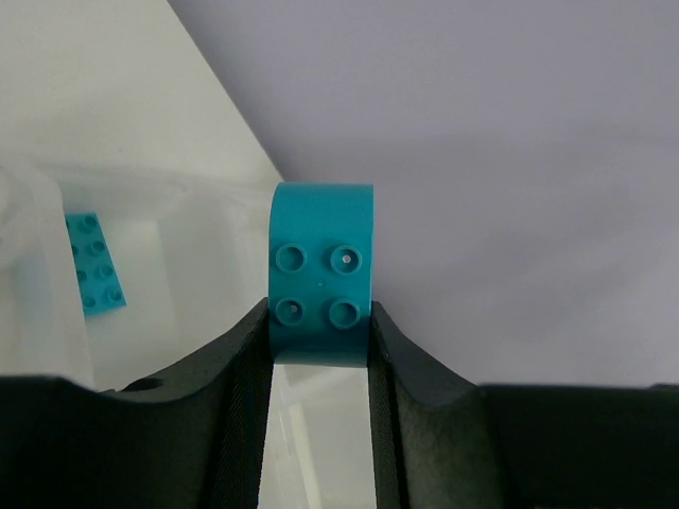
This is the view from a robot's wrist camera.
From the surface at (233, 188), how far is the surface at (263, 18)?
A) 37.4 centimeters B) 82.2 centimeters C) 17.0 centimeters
C) 17.0 centimeters
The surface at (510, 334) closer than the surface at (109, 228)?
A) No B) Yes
A) No
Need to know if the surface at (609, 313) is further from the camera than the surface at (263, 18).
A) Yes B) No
A) Yes
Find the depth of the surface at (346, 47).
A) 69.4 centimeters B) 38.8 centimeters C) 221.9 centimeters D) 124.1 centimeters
B) 38.8 centimeters
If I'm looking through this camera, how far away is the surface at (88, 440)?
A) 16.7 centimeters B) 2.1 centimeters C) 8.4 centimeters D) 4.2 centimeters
D) 4.2 centimeters
